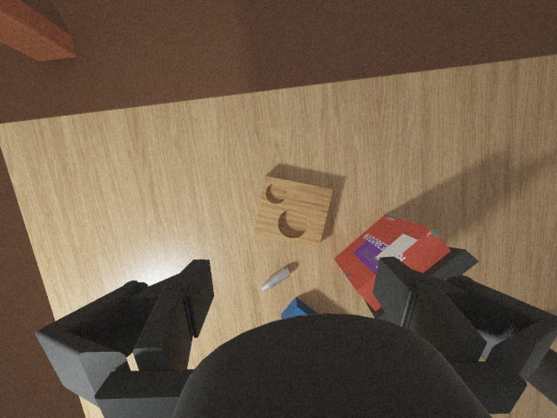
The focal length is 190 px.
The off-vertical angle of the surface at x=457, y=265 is 70°.
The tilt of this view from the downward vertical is 9°.
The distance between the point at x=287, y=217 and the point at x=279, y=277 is 9.4 centimetres.
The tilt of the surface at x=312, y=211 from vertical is 90°.
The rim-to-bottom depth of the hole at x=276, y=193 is 0.6 centimetres.
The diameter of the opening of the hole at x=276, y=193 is 3.0 centimetres.
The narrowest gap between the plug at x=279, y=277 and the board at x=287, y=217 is 4.4 centimetres.
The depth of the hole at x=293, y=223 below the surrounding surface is 1.0 centimetres.
